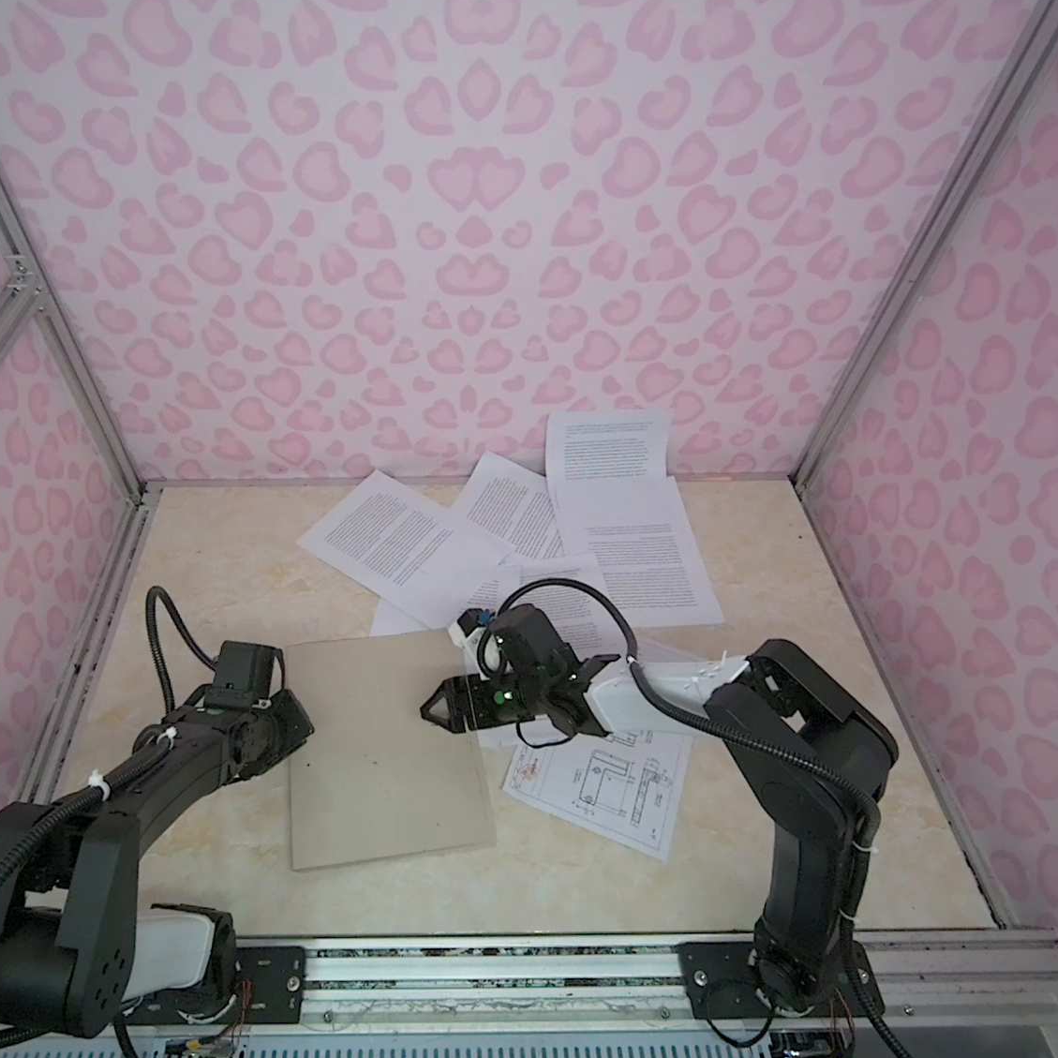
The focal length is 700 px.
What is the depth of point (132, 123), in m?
0.836
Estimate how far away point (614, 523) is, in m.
1.176
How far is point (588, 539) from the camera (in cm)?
114.8
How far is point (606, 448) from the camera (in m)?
1.208
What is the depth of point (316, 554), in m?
1.137
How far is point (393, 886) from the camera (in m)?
0.817
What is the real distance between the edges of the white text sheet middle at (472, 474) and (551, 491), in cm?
14.0
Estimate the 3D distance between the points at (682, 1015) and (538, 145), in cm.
99.9
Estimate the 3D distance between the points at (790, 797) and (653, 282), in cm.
73.3
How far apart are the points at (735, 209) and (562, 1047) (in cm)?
100.4
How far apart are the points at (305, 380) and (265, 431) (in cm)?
12.4
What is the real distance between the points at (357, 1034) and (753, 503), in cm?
98.1
